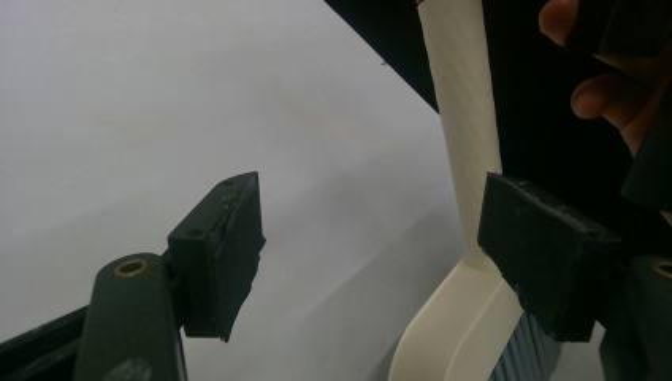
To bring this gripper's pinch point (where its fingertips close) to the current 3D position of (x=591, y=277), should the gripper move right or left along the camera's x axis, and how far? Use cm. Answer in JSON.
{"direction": "right", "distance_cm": 4.1}

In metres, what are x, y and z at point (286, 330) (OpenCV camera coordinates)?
(-0.023, 0.065, 0.159)

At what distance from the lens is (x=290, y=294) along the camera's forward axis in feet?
0.557

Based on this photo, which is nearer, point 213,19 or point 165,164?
point 165,164

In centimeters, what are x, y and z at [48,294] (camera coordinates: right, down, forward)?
(-11.0, 4.0, 13.0)

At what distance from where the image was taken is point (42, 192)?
0.150 m

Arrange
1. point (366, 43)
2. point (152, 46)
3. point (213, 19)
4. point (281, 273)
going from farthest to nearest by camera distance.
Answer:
1. point (366, 43)
2. point (213, 19)
3. point (152, 46)
4. point (281, 273)

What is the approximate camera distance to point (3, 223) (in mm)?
138

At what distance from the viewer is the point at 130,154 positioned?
0.177 meters

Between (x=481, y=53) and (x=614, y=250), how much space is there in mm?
89

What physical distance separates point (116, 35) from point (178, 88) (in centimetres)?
5.6

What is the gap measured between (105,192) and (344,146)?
14.9 centimetres

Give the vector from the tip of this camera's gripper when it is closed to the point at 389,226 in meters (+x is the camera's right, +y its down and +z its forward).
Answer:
(0.024, 0.021, 0.111)

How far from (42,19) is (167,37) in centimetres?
6.8

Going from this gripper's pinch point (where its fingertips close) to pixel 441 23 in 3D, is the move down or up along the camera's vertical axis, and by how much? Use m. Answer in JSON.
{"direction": "up", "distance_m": 0.064}

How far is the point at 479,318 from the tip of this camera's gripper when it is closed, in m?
0.080

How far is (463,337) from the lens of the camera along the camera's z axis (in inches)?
5.40

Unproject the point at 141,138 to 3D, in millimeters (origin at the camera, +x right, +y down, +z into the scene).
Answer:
(-105, -28, 185)

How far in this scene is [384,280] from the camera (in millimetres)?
196

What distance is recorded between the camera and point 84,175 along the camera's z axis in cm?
16.1

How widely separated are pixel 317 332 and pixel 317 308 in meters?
0.011

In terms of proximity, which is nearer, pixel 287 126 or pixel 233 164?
pixel 233 164

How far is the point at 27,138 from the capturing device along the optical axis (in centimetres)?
16.1

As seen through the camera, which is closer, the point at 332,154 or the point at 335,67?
the point at 332,154

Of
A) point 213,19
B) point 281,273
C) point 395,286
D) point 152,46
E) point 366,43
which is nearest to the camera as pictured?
point 281,273

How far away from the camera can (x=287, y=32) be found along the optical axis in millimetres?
308

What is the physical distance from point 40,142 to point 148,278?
15.0cm
